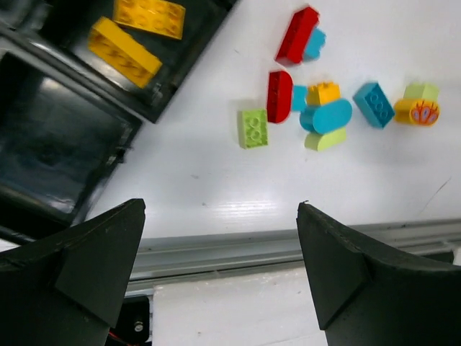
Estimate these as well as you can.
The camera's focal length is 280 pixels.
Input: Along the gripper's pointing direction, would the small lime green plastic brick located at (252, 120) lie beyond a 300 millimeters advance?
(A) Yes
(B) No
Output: (B) No
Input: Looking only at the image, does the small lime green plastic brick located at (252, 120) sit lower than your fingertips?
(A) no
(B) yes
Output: (A) no
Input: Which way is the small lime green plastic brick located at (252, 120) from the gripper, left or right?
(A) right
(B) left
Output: (A) right
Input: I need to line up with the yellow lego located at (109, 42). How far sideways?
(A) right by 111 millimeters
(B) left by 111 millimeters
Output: (B) left by 111 millimeters
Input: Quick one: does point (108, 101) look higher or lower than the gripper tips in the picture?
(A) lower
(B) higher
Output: (B) higher
